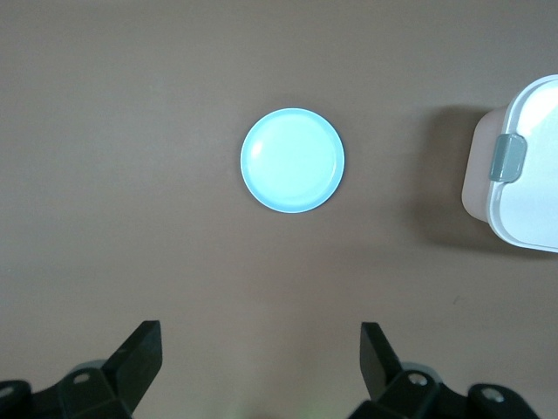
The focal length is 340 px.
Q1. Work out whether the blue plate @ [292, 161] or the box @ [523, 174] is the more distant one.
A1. the blue plate

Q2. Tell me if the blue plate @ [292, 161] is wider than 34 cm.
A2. no

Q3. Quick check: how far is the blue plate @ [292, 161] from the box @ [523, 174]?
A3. approx. 35.3 cm

